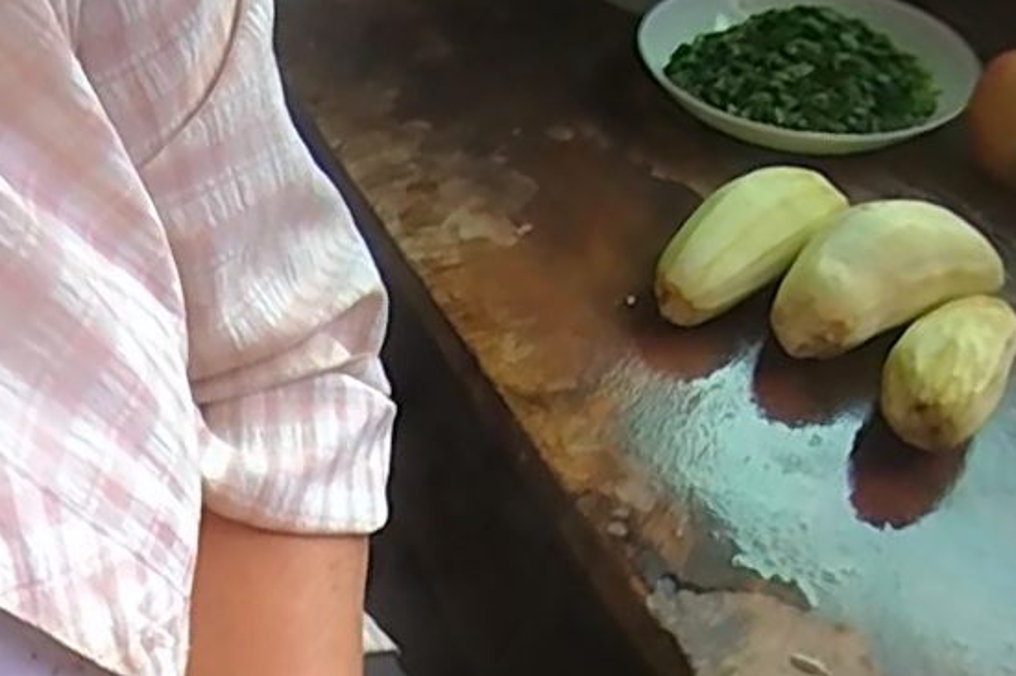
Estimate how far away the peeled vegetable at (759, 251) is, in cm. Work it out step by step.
Edges: (810, 169), (662, 318)
True size ≈ 10.8 cm
Size in pixels = sqrt((810 - 662)^2 + (318 - 169)^2) = 210 px
Focal length ≈ 1040 px
Depth = focal length * true size / size in pixels = 1040 * 10.8 / 210 = 53.5 cm
